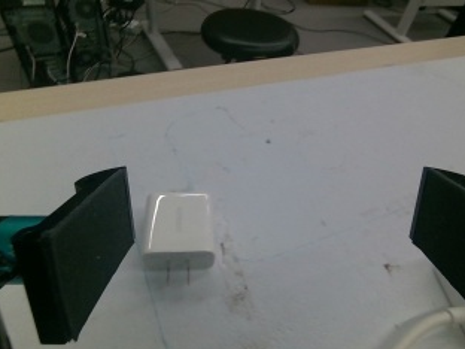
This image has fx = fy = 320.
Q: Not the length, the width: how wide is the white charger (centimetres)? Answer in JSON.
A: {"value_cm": 4.3}
